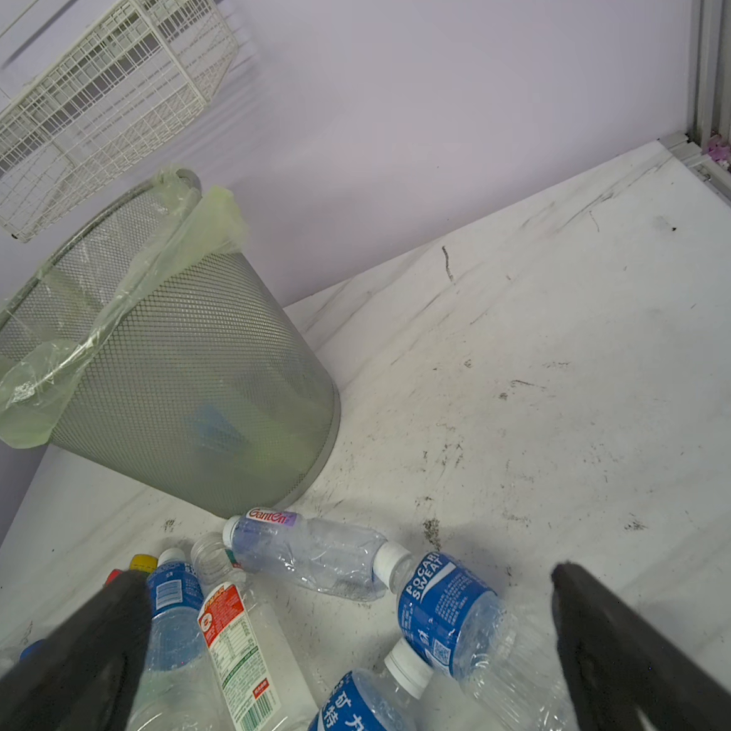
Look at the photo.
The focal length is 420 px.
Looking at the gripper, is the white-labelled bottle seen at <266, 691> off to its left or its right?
Going by the photo, left.
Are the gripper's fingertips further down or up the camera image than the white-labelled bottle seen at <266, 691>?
In the camera image, the gripper's fingertips appear further up.
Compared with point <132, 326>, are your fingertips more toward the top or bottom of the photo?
The fingertips are closer to the bottom edge than point <132, 326>.
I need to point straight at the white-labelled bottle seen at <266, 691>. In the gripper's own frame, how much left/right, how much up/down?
It's 2.2 in to the left and 10.2 in down in the gripper's frame.
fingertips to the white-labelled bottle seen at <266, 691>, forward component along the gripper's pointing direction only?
Close to 4.2 in.
